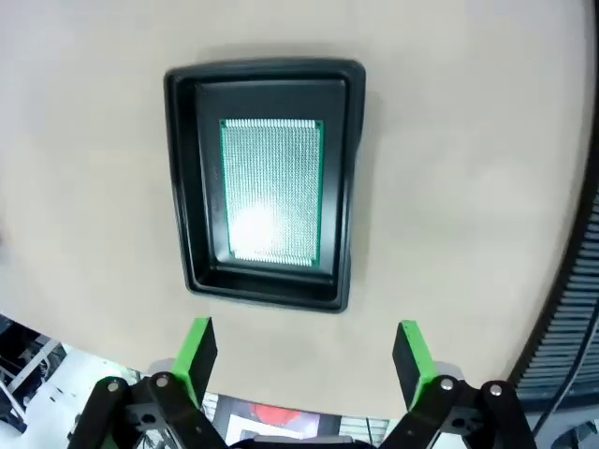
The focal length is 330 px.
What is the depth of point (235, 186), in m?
0.265
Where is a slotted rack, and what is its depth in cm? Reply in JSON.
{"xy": [566, 327], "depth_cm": 23.3}
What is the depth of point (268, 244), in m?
0.283
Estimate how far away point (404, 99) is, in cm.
21.1
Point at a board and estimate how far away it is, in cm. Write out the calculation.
Position in the image: (272, 192)
Edge pixels: (225, 192), (321, 192)
Apparent size = 321 - 225 = 96 px
True size: about 7.9 cm
Distance = focal length * true size / apparent size = 330 * 7.9 / 96 = 27.2 cm
